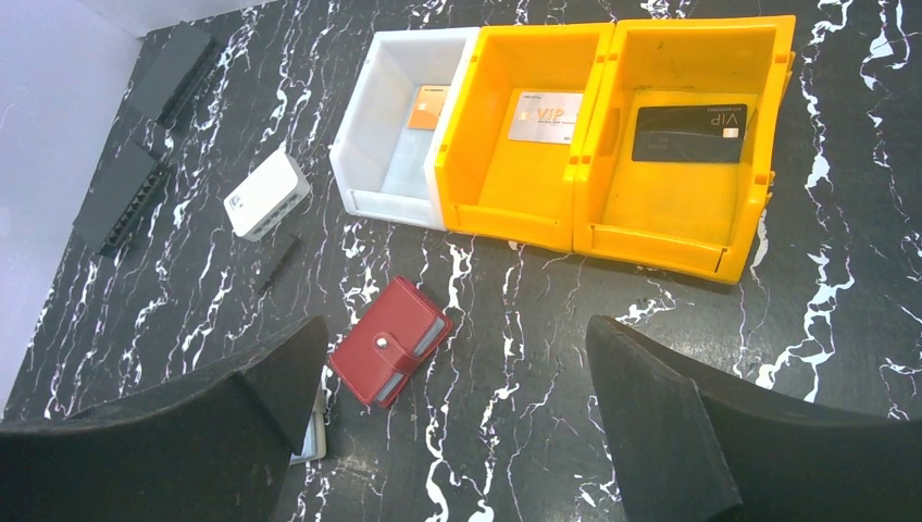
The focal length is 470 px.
Distance from the claw tips to the black card at <689, 133> is estimated at 34 centimeters.
From the hand's current position, the orange-brown card at <431, 98> is to the left.
From the fingertips, the distance to the white bin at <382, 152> comes to 39 centimeters.
The orange-brown card at <431, 98> lies at roughly 52 centimeters from the camera.
